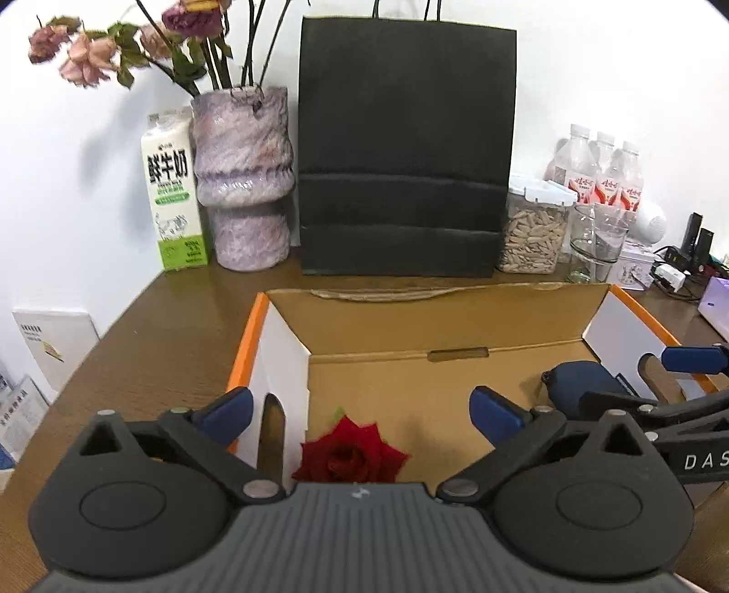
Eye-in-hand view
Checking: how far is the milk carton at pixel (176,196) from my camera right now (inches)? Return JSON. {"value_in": 15.7}
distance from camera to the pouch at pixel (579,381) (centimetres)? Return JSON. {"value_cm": 20.9}
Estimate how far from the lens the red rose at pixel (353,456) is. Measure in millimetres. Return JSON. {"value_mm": 161}
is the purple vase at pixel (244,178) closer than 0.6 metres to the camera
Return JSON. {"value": true}
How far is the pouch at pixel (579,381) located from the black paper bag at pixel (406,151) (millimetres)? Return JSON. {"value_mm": 298}
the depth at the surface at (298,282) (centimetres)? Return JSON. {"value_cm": 42.0}
